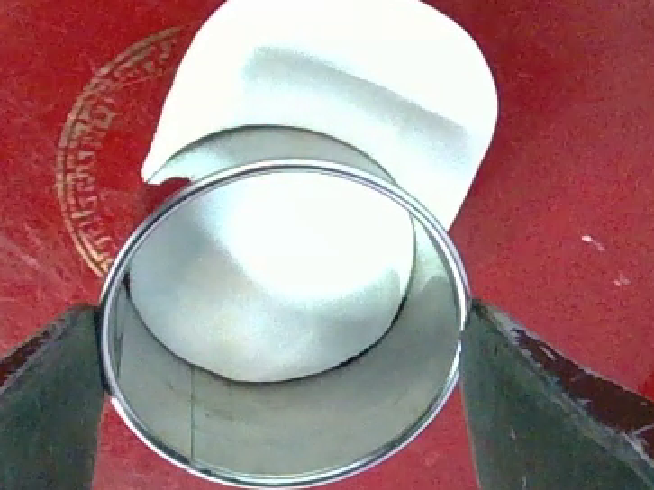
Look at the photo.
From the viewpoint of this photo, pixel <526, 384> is 0.109 metres away.
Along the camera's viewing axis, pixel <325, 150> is 0.145 metres out.
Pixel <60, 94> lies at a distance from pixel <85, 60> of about 0.009 metres.
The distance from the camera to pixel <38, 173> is 0.158 metres.
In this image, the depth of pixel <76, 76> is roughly 0.151 metres.
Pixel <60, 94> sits 0.152 metres from the camera.
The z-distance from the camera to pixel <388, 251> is 0.153 metres.
